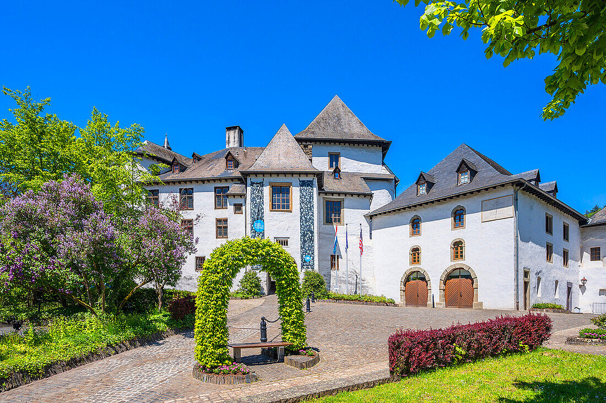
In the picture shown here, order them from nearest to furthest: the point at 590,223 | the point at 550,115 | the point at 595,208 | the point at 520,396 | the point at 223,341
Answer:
the point at 550,115 → the point at 520,396 → the point at 223,341 → the point at 590,223 → the point at 595,208

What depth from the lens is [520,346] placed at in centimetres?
1096

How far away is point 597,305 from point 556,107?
107 ft

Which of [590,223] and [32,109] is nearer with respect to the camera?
[32,109]

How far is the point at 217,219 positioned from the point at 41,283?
67.4ft

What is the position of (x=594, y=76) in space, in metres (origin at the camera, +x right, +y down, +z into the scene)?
(2.96, -1.26, 4.12)

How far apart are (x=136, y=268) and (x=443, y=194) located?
2091cm

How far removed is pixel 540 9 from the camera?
402 centimetres

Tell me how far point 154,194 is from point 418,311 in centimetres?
2435

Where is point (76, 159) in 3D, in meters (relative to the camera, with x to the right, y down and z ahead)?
(-10.81, -2.01, 19.45)

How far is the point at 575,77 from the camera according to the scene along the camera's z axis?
4.30 meters

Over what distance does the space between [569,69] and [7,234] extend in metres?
15.3

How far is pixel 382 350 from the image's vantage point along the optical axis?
12.4 metres

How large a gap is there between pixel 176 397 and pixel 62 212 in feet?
28.4

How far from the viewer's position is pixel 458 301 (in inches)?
1065

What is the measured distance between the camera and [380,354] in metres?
11.8

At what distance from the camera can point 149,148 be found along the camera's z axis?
38531 mm

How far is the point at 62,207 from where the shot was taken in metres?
13.7

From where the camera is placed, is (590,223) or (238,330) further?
(590,223)

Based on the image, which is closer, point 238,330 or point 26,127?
point 238,330

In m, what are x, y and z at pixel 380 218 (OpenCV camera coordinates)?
(6.43, 1.40, 33.84)

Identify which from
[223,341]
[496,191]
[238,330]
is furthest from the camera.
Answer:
[496,191]

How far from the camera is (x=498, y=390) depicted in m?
7.52
